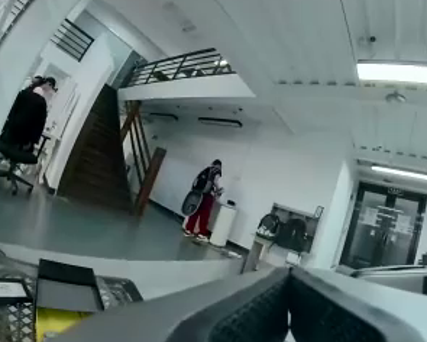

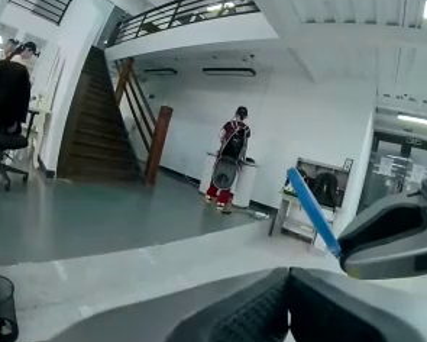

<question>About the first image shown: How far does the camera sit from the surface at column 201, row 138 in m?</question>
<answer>5.24 m</answer>
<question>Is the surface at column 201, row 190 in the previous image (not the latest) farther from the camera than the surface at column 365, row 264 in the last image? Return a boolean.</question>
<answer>true</answer>
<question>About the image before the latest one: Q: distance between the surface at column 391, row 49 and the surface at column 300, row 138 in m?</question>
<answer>2.38 m</answer>
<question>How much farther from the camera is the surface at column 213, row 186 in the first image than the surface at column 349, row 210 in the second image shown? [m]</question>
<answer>0.97 m</answer>
